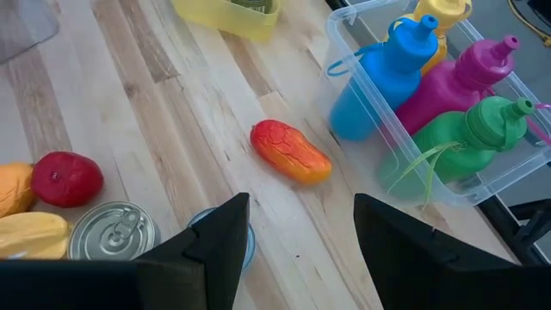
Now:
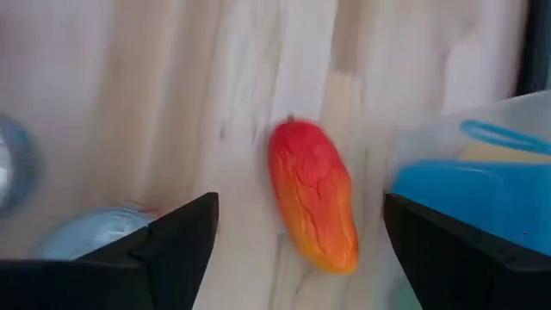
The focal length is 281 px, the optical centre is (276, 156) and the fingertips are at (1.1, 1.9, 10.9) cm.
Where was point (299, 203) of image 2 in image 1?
[281, 153]
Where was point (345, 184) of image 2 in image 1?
[296, 132]
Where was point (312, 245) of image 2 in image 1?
[302, 169]
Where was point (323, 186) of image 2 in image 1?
[286, 139]
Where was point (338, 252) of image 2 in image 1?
[316, 163]
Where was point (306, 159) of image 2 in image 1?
[270, 133]
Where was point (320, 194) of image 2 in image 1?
[287, 143]
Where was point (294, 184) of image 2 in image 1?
[272, 147]
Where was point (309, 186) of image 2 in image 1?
[279, 143]
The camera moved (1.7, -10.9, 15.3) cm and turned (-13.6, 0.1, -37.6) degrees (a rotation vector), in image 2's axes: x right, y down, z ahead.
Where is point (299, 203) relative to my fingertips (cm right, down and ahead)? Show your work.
Match in image 1: (281, 153)
Lens distortion: small
Corrected for the turn = (281, 153) rotated by (13.6, -0.1, 37.6) degrees = (303, 93)
Disparity in y = 93 - 203 = -110 px
Pixels from centre = 93 - 156 = -63 px
Depth = (focal length · move down - pixels from centre · move ahead) / disparity = (281 · (-10.9) - (-63) · 15.3) / (-110) = (-3062.9 - (-963.9)) / (-110) = -2099 / (-110) = 19.1 cm
Right of the camera = (x - centre x) · depth / focal length = (299 - 276) · 19.1 / 281 = 1.6 cm
Down from the camera = (y - centre y) · depth / focal length = (203 - 156) · 19.1 / 281 = 3.2 cm
From the fingertips = (right, down, depth) - fingertips = (1.6, 3.2, 19.1) - (1.1, 1.9, 10.9) = (0.5, 1.3, 8.2) cm
Between the fingers? no
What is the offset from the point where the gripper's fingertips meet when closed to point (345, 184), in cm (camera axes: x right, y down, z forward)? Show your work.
Match in image 1: (296, 132)
Lens distortion: small
Corrected for the turn = (296, 132) rotated by (13.6, -0.1, 37.6) degrees = (329, 85)
Disparity in y = 85 - 184 = -99 px
Pixels from centre = 85 - 156 = -71 px
Depth = (focal length · move down - pixels from centre · move ahead) / disparity = (281 · (-10.9) - (-71) · 15.3) / (-99) = (-3062.9 - (-1086.3)) / (-99) = -1976.6 / (-99) = 20.0 cm
Right of the camera = (x - centre x) · depth / focal length = (345 - 276) · 20.0 / 281 = 4.9 cm
Down from the camera = (y - centre y) · depth / focal length = (184 - 156) · 20.0 / 281 = 2.0 cm
From the fingertips = (right, down, depth) - fingertips = (4.9, 2.0, 20.0) - (1.1, 1.9, 10.9) = (3.8, 0.1, 9.1) cm
Between the fingers? no
